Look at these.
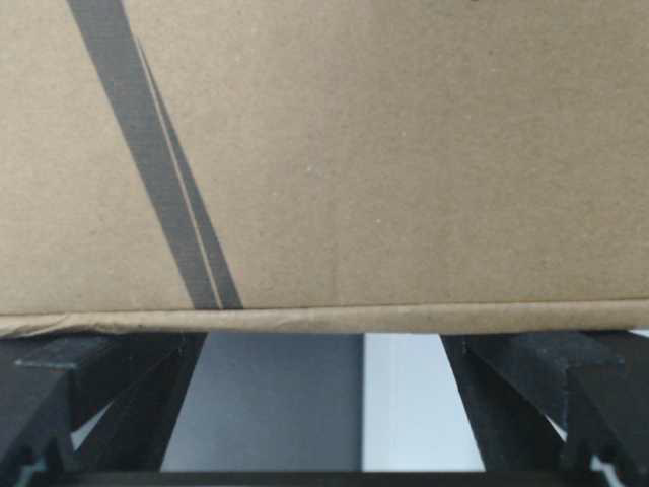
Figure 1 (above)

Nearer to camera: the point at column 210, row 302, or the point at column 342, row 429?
Should be the point at column 210, row 302.
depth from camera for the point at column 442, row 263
That's 92 mm.
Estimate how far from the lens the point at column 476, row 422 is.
I'd estimate 125 mm.
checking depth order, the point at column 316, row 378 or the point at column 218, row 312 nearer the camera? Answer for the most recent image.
The point at column 218, row 312 is the nearer one.
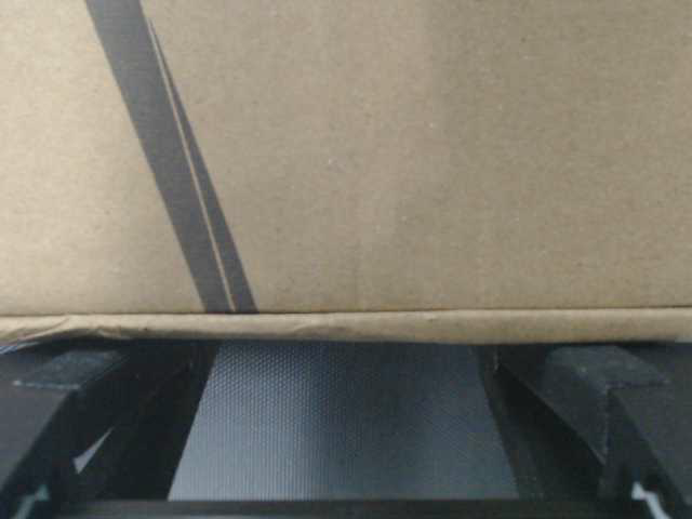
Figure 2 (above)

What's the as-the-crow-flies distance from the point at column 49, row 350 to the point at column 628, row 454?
roughly 79 mm
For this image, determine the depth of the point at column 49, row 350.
101 mm or so.
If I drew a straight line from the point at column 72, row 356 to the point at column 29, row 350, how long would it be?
It comes to 7 mm.
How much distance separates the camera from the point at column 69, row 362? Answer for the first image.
Roughly 88 mm from the viewpoint.
